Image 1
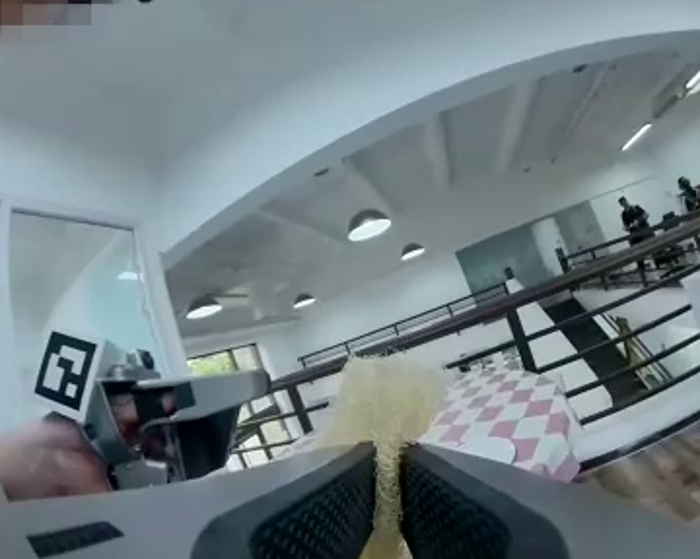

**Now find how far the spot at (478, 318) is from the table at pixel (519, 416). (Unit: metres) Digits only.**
0.8

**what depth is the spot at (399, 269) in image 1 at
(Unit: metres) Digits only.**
6.8

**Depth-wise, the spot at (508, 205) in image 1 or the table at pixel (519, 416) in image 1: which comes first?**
table at pixel (519, 416) in image 1

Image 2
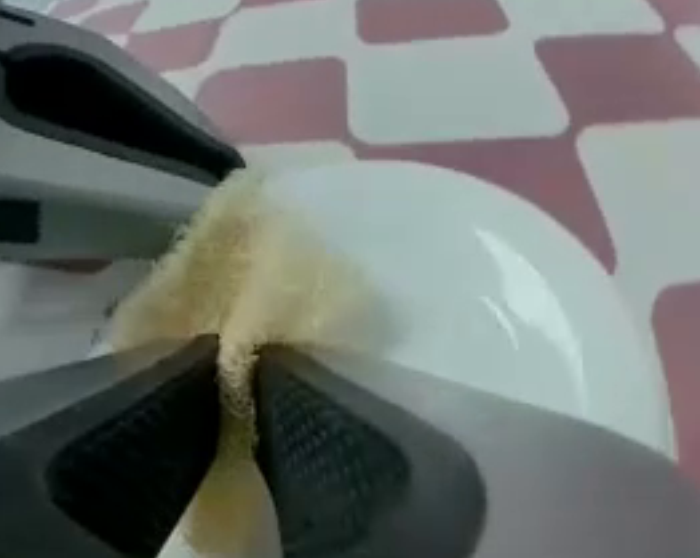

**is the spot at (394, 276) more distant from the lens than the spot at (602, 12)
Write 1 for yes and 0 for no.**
0

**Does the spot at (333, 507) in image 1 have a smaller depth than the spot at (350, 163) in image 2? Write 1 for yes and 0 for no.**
1

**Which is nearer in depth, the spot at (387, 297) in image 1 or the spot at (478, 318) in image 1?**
spot at (478, 318) in image 1

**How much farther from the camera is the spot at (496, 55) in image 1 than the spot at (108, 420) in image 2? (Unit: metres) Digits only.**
1.2

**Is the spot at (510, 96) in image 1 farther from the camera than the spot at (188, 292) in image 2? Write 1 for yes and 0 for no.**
1

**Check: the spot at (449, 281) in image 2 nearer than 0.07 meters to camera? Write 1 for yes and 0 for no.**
0

